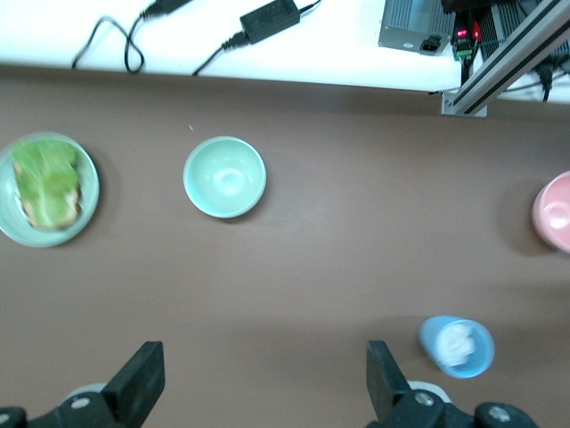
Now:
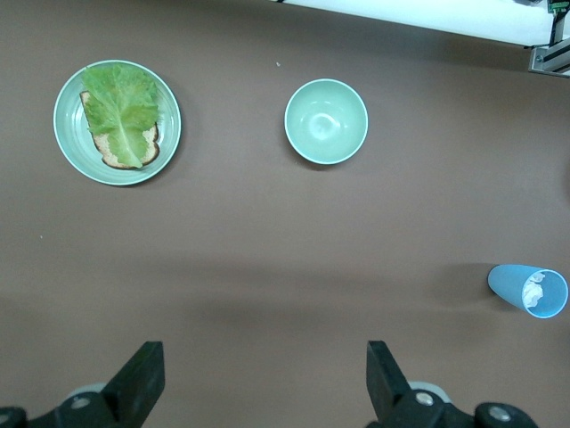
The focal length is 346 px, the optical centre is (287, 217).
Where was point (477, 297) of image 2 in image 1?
[410, 355]
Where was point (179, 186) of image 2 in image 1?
[98, 245]
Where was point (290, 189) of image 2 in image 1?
[203, 243]
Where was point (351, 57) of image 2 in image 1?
[259, 116]
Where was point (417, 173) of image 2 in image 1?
[331, 222]
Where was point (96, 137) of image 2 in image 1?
[24, 203]
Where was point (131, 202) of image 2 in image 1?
[54, 261]
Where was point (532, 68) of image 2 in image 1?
[443, 112]
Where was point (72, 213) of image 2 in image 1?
[1, 273]
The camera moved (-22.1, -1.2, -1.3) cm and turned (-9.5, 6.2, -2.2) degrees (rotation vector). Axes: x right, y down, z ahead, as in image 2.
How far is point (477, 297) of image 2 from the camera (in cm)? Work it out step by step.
Match in image 1: (410, 355)
Lens distortion: small
Corrected for the turn = (410, 355) rotated by (9.5, -6.2, 2.2) degrees = (360, 293)
Shift in x = 360 - 477 = -117 px
Pixels from centre = 360 - 287 = 73 px
Depth = (focal length × move right - pixels from centre × move ahead) / shift = (346 × (-22.1) - 73 × (-1.3)) / (-117) = (-7646.6 - (-94.9)) / (-117) = -7551.7 / (-117) = 64.5 cm
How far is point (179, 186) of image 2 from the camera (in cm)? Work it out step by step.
Match in image 1: (98, 245)
Lens distortion: small
Corrected for the turn = (98, 245) rotated by (9.5, -6.2, 2.2) degrees = (46, 179)
Shift in x = 46 - 179 = -133 px
Pixels from centre = 46 - 287 = -241 px
Depth = (focal length × move right - pixels from centre × move ahead) / shift = (346 × (-22.1) - (-241) × (-1.3)) / (-133) = (-7646.6 - 313.3) / (-133) = -7959.9 / (-133) = 59.8 cm
